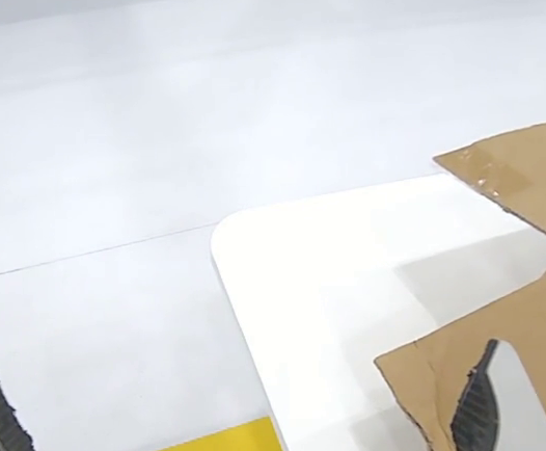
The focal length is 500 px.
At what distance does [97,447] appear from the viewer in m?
0.944

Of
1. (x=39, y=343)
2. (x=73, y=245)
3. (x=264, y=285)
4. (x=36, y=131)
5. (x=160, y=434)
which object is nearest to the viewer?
(x=264, y=285)

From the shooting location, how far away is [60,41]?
2076mm

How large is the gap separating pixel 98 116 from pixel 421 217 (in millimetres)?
1481

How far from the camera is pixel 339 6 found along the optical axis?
2.448 metres

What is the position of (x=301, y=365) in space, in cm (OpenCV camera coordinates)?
(2.3, 10.9, 38.5)

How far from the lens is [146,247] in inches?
53.15

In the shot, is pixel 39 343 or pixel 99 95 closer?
pixel 39 343

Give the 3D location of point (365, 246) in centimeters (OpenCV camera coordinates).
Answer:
(8.7, 2.1, 48.2)

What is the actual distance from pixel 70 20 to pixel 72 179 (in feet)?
3.342

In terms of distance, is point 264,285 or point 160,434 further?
point 160,434

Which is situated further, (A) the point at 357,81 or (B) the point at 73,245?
(A) the point at 357,81

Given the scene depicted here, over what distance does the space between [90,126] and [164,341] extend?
0.893m

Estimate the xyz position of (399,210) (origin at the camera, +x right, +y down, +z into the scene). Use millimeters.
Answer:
(127, -14, 524)

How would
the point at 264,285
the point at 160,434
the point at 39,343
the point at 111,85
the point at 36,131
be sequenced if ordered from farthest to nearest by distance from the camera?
1. the point at 111,85
2. the point at 36,131
3. the point at 39,343
4. the point at 160,434
5. the point at 264,285

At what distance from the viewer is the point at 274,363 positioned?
383 millimetres

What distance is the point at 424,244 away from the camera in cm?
49.4

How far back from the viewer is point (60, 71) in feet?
6.309

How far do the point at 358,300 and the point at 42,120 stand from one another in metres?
1.587

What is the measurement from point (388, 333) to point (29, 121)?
1.639m

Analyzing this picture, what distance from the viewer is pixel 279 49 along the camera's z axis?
2145 millimetres

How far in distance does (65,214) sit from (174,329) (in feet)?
1.685

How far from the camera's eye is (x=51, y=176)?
1.516 metres
